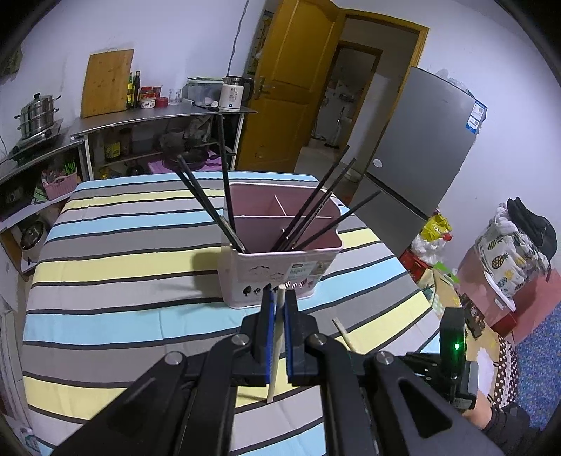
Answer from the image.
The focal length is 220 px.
Question: Which is the closer of the two, the point at 338,115 or the point at 200,129?
Answer: the point at 200,129

Question: If you stretched a string from the point at 189,378 straight to the point at 127,335, how long would it be in m?
Answer: 0.225 metres

Question: So how far is the point at 329,144 from the point at 251,86 in m?
Answer: 2.858 metres

Question: Please tell me the depth of the point at 329,144 as seen from the camera. Give it in m.
Answer: 3.647 metres

Question: What's the straight distance from the point at 200,129 over to the point at 297,232 in m?
Answer: 1.545 metres

